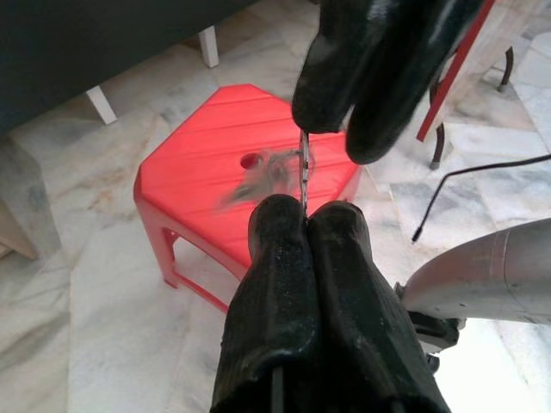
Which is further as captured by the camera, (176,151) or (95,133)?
(95,133)

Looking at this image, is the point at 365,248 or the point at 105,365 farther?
the point at 105,365

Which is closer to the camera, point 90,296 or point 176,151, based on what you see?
point 176,151

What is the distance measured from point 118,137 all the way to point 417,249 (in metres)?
0.93

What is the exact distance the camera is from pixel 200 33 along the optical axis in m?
1.03

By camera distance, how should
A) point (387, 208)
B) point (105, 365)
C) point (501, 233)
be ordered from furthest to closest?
point (387, 208) → point (105, 365) → point (501, 233)

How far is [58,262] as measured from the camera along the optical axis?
0.90 m

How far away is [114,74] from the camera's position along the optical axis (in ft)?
2.83

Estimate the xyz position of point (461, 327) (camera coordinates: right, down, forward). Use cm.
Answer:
(23.4, 15.6, 44.2)

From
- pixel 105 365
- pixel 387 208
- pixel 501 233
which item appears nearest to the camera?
pixel 501 233

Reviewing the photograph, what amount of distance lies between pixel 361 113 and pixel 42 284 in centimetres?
103.0

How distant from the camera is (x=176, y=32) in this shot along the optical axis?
90.8cm

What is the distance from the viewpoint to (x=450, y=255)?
39.1cm

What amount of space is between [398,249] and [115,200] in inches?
30.58

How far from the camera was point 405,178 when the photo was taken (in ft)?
3.28

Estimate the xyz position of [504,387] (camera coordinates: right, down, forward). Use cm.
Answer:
(49.2, 39.6, 75.1)

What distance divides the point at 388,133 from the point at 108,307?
926 millimetres

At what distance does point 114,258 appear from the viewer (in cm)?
90.1

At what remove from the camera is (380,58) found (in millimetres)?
74

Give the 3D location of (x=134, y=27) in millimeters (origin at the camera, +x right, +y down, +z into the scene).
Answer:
(-344, -425, 832)

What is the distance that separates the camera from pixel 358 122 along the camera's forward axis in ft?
0.26

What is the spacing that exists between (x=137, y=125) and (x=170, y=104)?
124mm

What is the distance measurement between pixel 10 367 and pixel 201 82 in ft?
3.10
